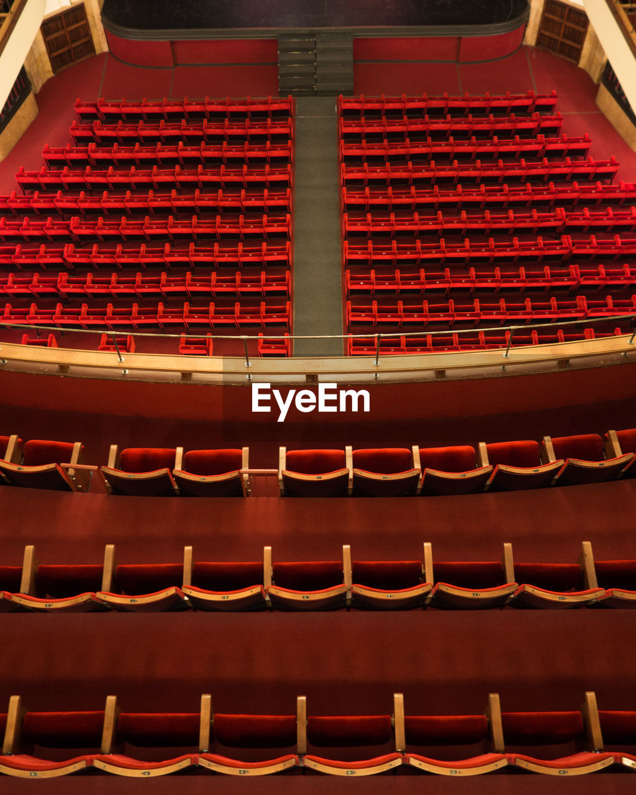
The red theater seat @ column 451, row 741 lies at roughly 15.4 ft from the camera.
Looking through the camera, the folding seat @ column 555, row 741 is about 15.4 ft away.
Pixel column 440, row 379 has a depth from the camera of 20.5 ft.
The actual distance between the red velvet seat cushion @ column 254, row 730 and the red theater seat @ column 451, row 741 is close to 3.6 ft.
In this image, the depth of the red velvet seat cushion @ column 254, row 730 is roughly 15.4 ft.
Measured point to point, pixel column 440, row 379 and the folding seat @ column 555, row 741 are 8.6 ft apart.
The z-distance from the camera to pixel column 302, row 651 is 16.7 ft.
